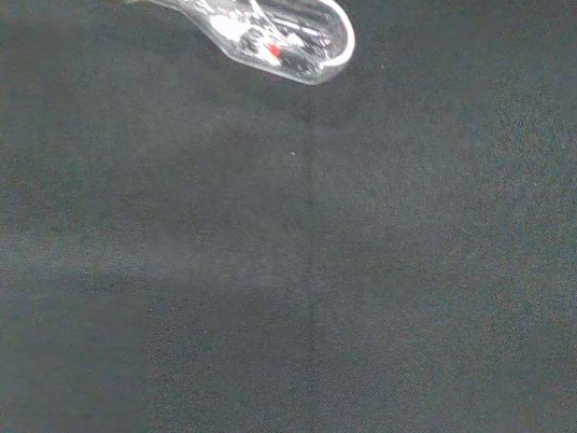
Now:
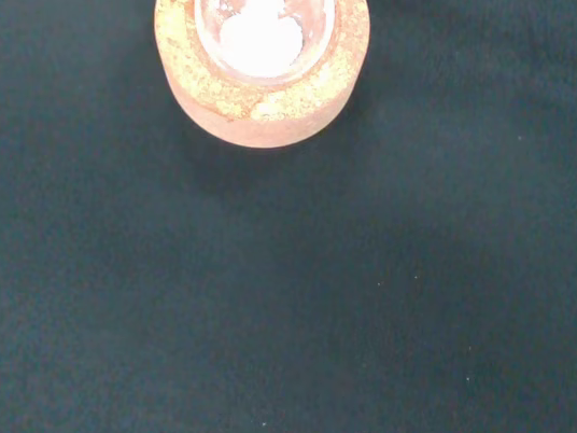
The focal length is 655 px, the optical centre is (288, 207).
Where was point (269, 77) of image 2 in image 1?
out of view
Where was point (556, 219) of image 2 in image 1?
[6, 430]
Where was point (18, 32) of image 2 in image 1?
out of view
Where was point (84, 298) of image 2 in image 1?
out of view
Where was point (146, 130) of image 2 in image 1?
out of view
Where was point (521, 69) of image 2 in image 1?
out of view
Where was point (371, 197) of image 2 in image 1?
out of view
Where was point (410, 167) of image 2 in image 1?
out of view
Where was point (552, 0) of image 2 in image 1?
out of view
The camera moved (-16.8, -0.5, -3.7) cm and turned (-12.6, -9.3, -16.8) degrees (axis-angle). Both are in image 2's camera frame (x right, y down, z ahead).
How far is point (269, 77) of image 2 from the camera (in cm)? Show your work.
Same point in image 1: out of view, so can't triangulate
Depth by eye ≈ 23.2 cm
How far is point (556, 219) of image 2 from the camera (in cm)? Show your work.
Same point in image 1: (6, 430)
Lens distortion: small
With the camera's turn undone = (6, 430) rotated by (12.6, 9.3, 16.8) degrees = (104, 205)
Shift in x = 104 - 556 = -452 px
Pixels from centre = 104 - 288 = -184 px
Depth = (focal length * move right - pixels from centre * move ahead) / shift = (655 * (-16.8) - (-184) * (-3.7)) / (-452) = (-11004 - 680.8) / (-452) = -11684.8 / (-452) = 25.9 cm
